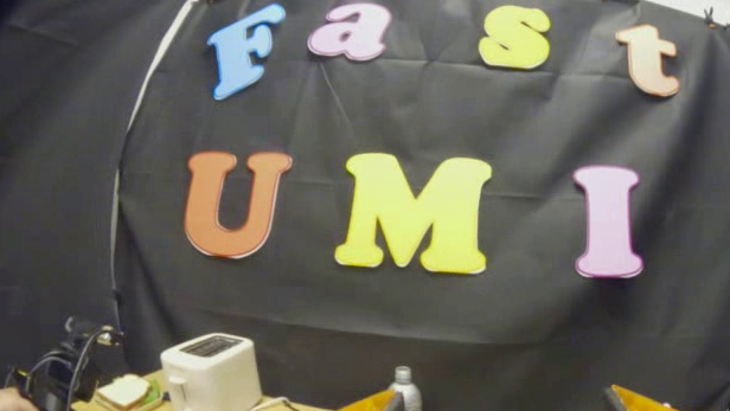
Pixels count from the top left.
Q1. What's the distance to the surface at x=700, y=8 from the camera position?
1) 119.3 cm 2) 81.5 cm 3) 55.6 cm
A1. 2

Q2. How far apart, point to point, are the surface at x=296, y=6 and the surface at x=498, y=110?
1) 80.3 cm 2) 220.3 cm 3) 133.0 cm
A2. 1

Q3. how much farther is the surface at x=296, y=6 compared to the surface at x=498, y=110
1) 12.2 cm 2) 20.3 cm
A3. 2

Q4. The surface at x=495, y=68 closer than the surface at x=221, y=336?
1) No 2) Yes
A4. 1

